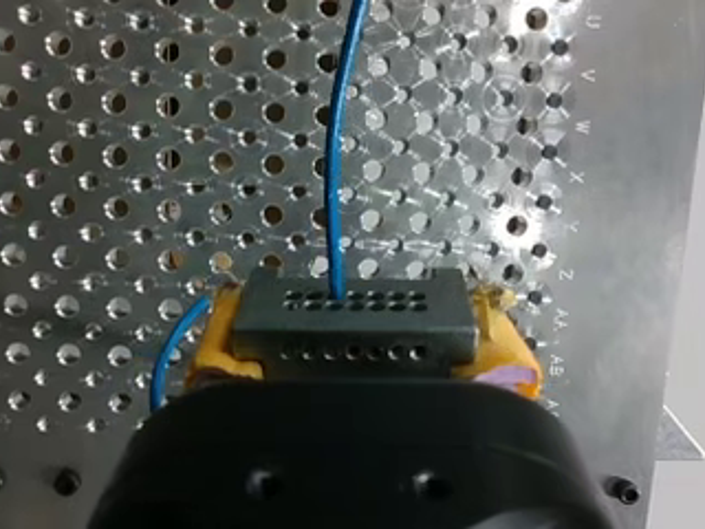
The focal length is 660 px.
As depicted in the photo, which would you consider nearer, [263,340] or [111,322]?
[263,340]

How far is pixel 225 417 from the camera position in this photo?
0.269 ft

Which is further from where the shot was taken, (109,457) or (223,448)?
(109,457)

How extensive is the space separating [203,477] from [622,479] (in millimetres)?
271

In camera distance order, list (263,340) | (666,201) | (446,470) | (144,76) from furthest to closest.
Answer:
(666,201) → (144,76) → (263,340) → (446,470)

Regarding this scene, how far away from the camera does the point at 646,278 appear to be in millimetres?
282

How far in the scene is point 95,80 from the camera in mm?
252

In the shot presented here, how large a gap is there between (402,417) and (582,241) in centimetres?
21.8

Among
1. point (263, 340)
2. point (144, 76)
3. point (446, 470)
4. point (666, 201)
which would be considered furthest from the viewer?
point (666, 201)

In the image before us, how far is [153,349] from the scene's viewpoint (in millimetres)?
271

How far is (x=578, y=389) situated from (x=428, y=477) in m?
0.234

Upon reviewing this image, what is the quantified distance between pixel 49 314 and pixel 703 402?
0.967 feet

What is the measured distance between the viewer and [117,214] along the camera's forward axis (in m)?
0.263

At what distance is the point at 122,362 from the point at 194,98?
0.364ft

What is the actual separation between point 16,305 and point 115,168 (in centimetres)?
6.8

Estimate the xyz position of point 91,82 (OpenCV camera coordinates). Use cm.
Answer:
(-9.9, -6.9, 25.2)

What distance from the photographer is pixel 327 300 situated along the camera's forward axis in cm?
12.3

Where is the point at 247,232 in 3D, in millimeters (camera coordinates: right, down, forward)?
(-42, -13, 267)

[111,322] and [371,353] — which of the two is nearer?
[371,353]

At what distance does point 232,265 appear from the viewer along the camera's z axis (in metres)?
0.268

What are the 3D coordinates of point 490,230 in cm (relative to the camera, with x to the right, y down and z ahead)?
(5.7, -1.4, 27.4)

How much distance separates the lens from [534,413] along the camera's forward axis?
85 mm

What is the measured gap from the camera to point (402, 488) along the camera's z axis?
0.072 metres
